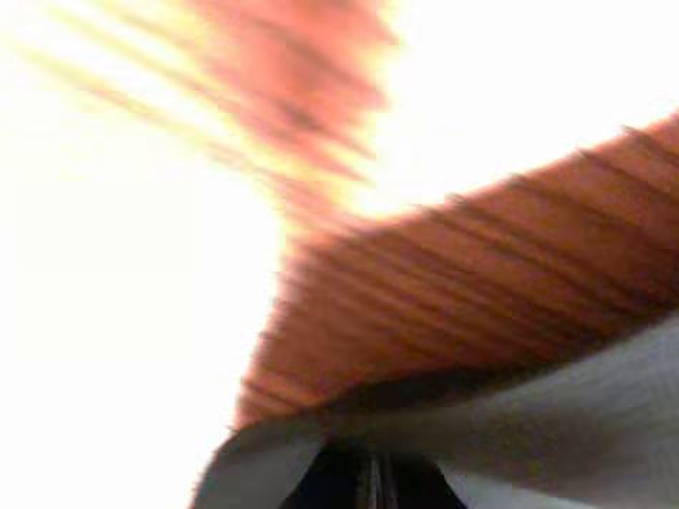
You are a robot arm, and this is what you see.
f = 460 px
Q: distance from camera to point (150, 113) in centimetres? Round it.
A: roughly 8 centimeters
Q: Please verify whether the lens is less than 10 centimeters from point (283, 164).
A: yes
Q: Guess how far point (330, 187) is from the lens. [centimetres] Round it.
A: roughly 8 centimeters
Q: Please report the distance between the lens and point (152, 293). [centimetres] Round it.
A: roughly 9 centimeters
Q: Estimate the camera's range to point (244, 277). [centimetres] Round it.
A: roughly 9 centimeters
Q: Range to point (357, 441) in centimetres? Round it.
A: roughly 7 centimeters
